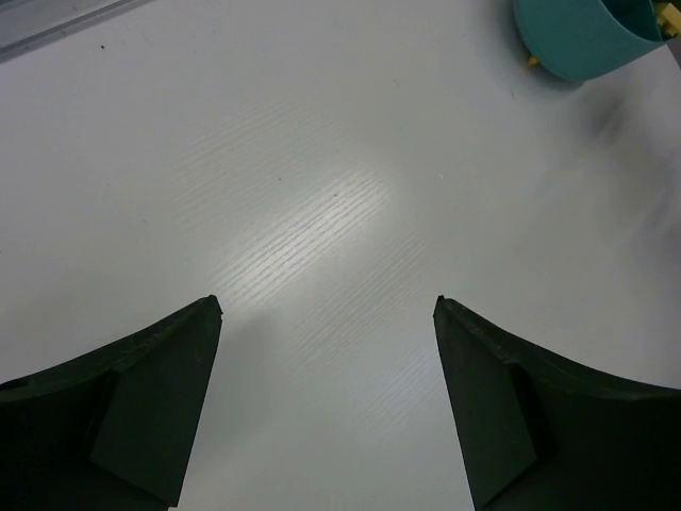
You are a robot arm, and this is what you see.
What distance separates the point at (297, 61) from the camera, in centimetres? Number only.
34.0
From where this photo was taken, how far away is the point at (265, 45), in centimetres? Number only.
33.2
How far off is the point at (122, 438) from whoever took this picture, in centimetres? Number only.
8.4
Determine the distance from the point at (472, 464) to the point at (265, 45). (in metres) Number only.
0.330
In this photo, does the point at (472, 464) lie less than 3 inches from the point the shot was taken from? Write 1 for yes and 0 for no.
0
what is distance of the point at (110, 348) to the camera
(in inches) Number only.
3.8
